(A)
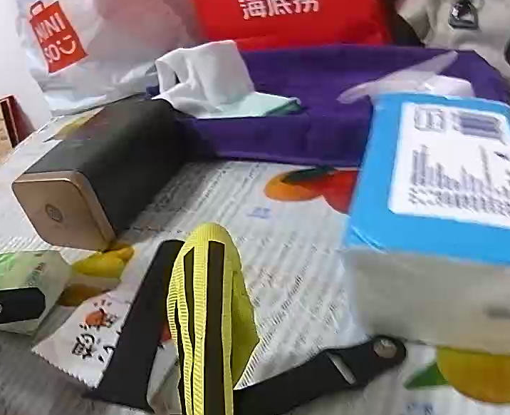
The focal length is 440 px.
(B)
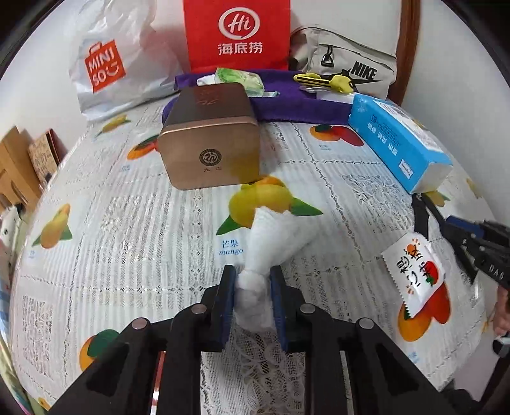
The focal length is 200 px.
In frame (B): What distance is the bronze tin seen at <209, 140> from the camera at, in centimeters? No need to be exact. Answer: 14
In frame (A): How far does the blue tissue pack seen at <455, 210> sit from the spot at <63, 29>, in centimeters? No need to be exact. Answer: 52
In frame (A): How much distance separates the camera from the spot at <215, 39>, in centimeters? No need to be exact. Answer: 55
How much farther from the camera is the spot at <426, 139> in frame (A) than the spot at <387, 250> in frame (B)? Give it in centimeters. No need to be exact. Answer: 8
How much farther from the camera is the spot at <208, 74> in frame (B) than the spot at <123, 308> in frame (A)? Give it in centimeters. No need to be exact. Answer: 11
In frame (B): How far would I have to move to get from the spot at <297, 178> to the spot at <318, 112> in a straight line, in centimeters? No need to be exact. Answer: 14
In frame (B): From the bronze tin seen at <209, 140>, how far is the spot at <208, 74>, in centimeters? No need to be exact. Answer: 32
